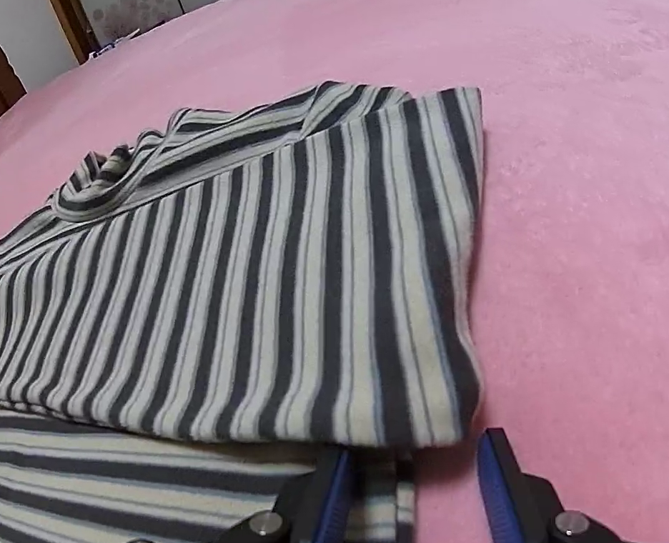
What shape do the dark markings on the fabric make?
Long, narrow stripes
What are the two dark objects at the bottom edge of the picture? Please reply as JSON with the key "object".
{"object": "gripper fingers"}
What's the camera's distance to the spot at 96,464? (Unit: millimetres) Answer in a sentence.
The picture puts the spot at 96,464 at a depth of 145 millimetres.
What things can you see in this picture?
I can see a folded striped garment, a pink surface under it, and two dark gripper fingers.
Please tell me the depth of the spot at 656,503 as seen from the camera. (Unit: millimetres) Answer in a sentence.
From where the picture was taken, the spot at 656,503 is about 79 millimetres away.
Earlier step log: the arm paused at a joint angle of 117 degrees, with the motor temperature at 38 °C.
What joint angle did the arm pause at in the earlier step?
The arm paused at a joint angle of 117 degrees.
